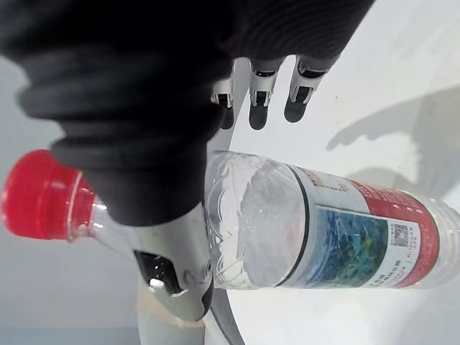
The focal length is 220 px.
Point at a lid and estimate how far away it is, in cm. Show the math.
Pixel: (40, 186)
Edges: (33, 237), (47, 151)
Apparent span = sqrt((47 - 33)^2 + (237 - 151)^2) = 87 px
Real span ≈ 2.9 cm
Depth = focal length * real span / apparent span = 220 * 2.9 / 87 = 7.3 cm
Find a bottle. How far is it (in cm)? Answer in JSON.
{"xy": [329, 233], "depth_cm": 8.8}
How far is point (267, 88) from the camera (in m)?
0.135
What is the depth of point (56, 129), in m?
0.608
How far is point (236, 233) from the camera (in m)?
0.080
